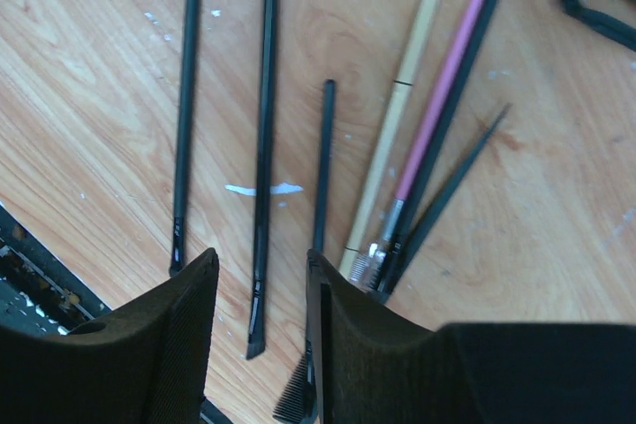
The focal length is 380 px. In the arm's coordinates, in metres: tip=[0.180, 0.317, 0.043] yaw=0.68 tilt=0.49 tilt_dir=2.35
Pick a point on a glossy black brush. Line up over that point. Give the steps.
Glossy black brush: pixel (257, 333)
Going straight down, the gripper lands at: (268, 229)
Error right in the image: about -0.007 m
Error up in the image: about -0.063 m
Image right, in the arm's axes = (cos(yaw), sin(yaw)) = (cos(0.68), sin(0.68)) = (0.778, 0.629)
Image up, in the arm's axes = (-sin(yaw), cos(yaw)) = (-0.629, 0.778)
Move = error right * image right + error up * image up = -0.007 * (0.778, 0.629) + (-0.063) * (-0.629, 0.778) = (0.034, -0.053) m
Target = tip + move = (0.180, 0.317) + (0.034, -0.053) = (0.214, 0.264) m
Length of the move = sqrt(0.034^2 + (-0.053)^2) = 0.063 m
Lined up before moving (within 0.02 m)? 0.063 >= 0.02, so no
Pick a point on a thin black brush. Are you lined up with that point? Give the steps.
Thin black brush: pixel (389, 267)
Going straight down, the gripper lands at: (268, 229)
Error right in the image: about 0.056 m
Error up in the image: about -0.016 m
Image right, in the arm's axes = (cos(yaw), sin(yaw)) = (cos(0.68), sin(0.68)) = (0.778, 0.629)
Image up, in the arm's axes = (-sin(yaw), cos(yaw)) = (-0.629, 0.778)
Move = error right * image right + error up * image up = 0.056 * (0.778, 0.629) + (-0.016) * (-0.629, 0.778) = (0.054, 0.023) m
Target = tip + move = (0.180, 0.317) + (0.054, 0.023) = (0.234, 0.340) m
Length of the move = sqrt(0.054^2 + 0.023^2) = 0.059 m
Lined up (within 0.02 m)? 0.059 >= 0.02, so no
